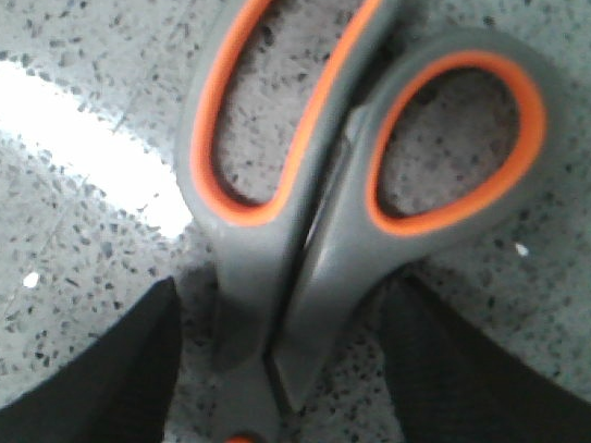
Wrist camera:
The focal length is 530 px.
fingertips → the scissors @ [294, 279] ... 9 mm
